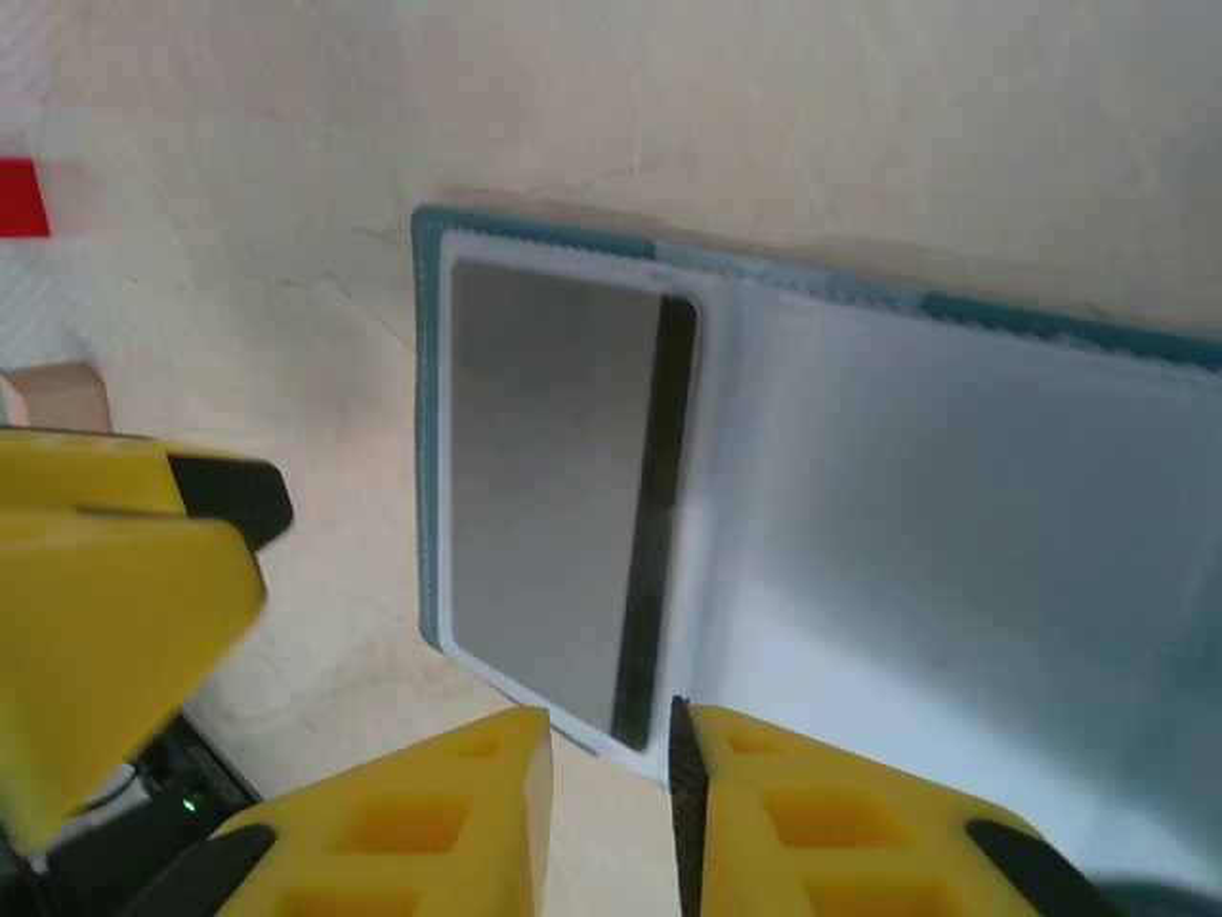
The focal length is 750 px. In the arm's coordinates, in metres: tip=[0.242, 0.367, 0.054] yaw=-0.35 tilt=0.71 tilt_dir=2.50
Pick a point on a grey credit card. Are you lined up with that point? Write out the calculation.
Grey credit card: at (554, 478)
Where the gripper would land, going straight down: (749, 638)
Error right in the picture ~ -0.040 m
Error up in the picture ~ 0.019 m
Picture right, in the arm's axes = (cos(yaw), sin(yaw)) = (cos(-0.35), sin(-0.35)) = (0.939, -0.343)
Picture up, in the arm's axes = (-sin(yaw), cos(yaw)) = (0.343, 0.939)
Move = error right * picture right + error up * picture up = -0.040 * (0.939, -0.343) + 0.019 * (0.343, 0.939) = (-0.031, 0.032) m
Target = tip + move = (0.242, 0.367) + (-0.031, 0.032) = (0.211, 0.399) m
Length of the move = sqrt((-0.031)**2 + 0.032**2) = 0.045 m
Lined up (within 0.02 m)? 0.045 >= 0.02, so no
